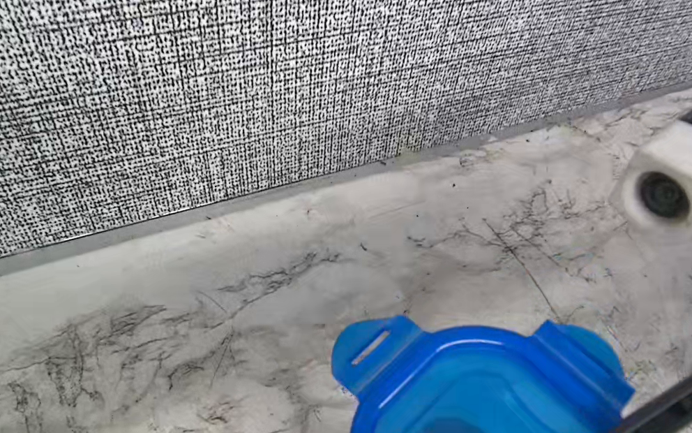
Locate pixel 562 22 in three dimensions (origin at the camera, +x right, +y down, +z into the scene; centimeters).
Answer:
(18.9, -15.6, 47.4)

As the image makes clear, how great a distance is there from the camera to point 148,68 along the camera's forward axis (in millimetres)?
325

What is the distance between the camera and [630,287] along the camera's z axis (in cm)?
40.4

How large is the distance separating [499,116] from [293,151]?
0.221 metres

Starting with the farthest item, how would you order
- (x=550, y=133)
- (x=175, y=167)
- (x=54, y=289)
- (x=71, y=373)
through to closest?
(x=550, y=133)
(x=175, y=167)
(x=54, y=289)
(x=71, y=373)

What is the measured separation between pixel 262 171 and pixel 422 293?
16.8cm

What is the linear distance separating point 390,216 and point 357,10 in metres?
0.148

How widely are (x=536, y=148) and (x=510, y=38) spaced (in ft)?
0.327

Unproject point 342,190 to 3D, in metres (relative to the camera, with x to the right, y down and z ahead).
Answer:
(-0.004, -0.019, 0.417)

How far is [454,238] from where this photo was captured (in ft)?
1.326

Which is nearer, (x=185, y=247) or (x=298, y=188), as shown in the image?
(x=185, y=247)

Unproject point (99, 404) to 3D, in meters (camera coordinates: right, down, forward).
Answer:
(-0.155, 0.110, 0.266)

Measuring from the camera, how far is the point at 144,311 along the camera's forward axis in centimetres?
31.2

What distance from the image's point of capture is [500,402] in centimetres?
14.6

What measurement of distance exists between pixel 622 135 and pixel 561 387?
448 millimetres

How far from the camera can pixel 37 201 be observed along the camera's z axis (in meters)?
0.332

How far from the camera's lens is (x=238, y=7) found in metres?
0.331

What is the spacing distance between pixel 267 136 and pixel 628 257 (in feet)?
1.039

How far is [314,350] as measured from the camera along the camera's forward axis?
1.040 ft

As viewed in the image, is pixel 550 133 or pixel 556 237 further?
pixel 550 133

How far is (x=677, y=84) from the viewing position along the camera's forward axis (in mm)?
624

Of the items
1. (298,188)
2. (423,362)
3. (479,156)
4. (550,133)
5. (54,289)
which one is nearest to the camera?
(423,362)

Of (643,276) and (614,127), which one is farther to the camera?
(614,127)
